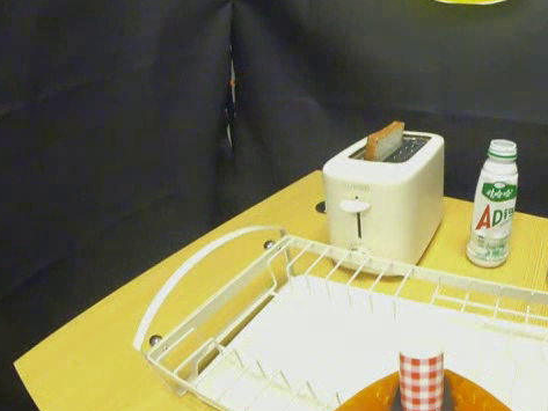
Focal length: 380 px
what depth is the toast at pixel (384, 139) at
Answer in mm. Tell me briefly.

It's 498mm away.

Next, the distance between the toaster at pixel (382, 200) and the toast at pixel (384, 139). Answer in mm. Tell me briefly.

It's about 128mm.

Which is the more faraway one, the point at (371, 364) or the toaster at pixel (382, 200)? Tell me briefly.

The toaster at pixel (382, 200), I'd say.

What is the distance between the camera and the point at (395, 164)? Answer in mm. Tell me briefly.

It's 438mm away.

Tell me which of the point at (330, 90) and the point at (512, 397) sits nearer to the lens. Tell me briefly.

The point at (512, 397) is closer.

